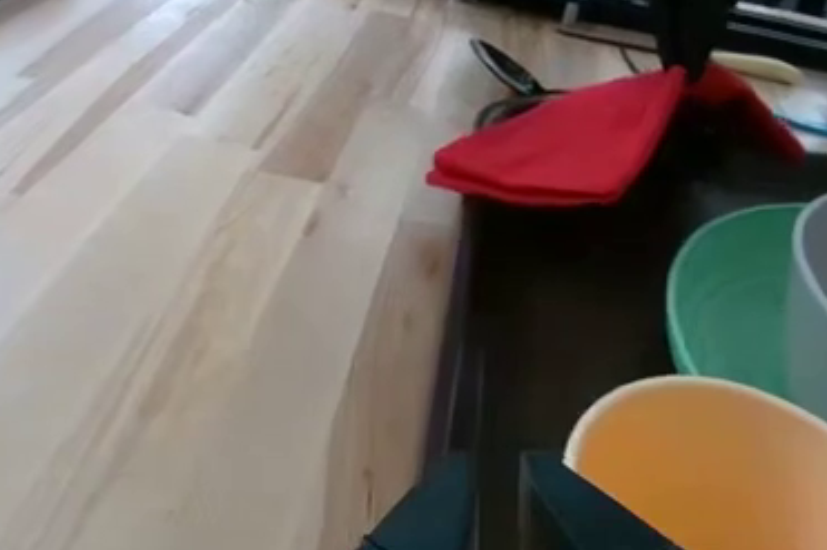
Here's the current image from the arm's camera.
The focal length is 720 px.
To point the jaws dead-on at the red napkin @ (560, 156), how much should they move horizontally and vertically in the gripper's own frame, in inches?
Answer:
In the end effector's frame, pointing the fingers straight at the red napkin @ (560, 156) calls for a shift of 1.9 in right and 1.2 in up.
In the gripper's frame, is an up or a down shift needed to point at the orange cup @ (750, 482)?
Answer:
For pointing at the orange cup @ (750, 482), the required vertical shift in the gripper frame is down.
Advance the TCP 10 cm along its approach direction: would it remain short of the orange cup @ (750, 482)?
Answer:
No
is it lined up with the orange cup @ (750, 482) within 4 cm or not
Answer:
No
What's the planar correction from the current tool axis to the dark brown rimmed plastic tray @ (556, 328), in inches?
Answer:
Move the gripper 1.7 in right and 1.7 in down.
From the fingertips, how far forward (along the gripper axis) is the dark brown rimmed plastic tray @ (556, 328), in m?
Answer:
0.227 m ahead.
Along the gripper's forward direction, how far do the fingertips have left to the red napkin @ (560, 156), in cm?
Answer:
That'd be 27.7 cm.
